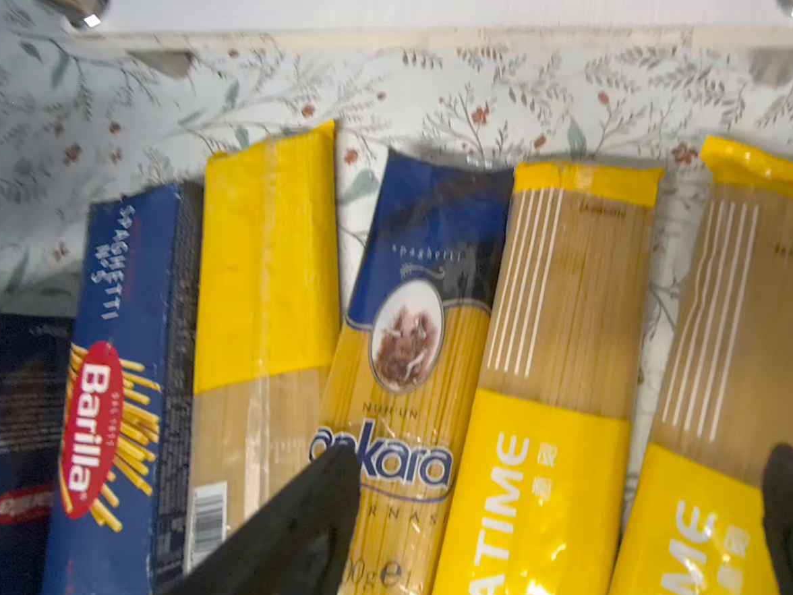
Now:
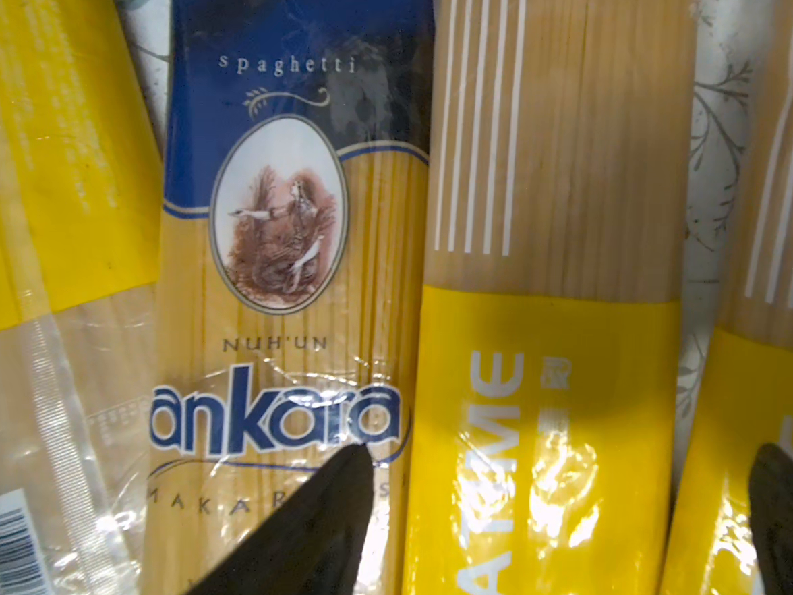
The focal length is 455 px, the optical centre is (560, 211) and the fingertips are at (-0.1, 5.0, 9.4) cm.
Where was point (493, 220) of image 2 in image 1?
[522, 354]
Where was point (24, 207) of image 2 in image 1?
[268, 311]
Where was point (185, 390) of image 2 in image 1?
[336, 431]
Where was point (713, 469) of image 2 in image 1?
[639, 531]
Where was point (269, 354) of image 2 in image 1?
[384, 417]
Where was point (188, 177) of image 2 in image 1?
[363, 306]
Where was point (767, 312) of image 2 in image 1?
[678, 433]
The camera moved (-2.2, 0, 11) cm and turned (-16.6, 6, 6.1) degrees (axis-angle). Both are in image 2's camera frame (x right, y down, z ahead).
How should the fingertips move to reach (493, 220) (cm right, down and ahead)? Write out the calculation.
Match in image 1: (522, 354)
Lens distortion: small
Without the rotation = (522, 354) rotated by (16.6, -6, -6.1) degrees = (484, 224)
Disparity in x = 484 - 493 = -9 px, too small to triangulate
Depth by eye ≈ 13.8 cm
Right of the camera = (x - centre x) * depth / focal length = (493 - 560) * 13.8 / 455 = -2.0 cm
Down from the camera = (y - centre y) * depth / focal length = (220 - 211) * 13.8 / 455 = 0.3 cm
From the fingertips = (right, down, depth) - fingertips = (-2.0, 0.3, 13.8) - (-0.1, 5.0, 9.4) = (-1.9, -4.7, 4.4) cm
Between the fingers? no
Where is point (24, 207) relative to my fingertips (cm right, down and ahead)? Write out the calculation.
Match in image 1: (268, 311)
Lens distortion: small
Without the rotation = (268, 311) rotated by (16.6, -6, -6.1) degrees = (213, 214)
Disparity in x = 213 - 24 = 189 px
Pixels from centre = 213 - 560 = -347 px
Depth = (focal length * move right - pixels from centre * move ahead) / disparity = (455 * (-2.2) - (-347) * 11) / 189 = (-1001 - (-3817)) / 189 = 2816 / 189 = 14.9 cm
Right of the camera = (x - centre x) * depth / focal length = (24 - 560) * 14.9 / 455 = -17.6 cm
Down from the camera = (y - centre y) * depth / focal length = (207 - 211) * 14.9 / 455 = -0.1 cm
From the fingertips = (right, down, depth) - fingertips = (-17.6, -0.1, 14.9) - (-0.1, 5.0, 9.4) = (-17.5, -5.1, 5.5) cm
Between the fingers? no
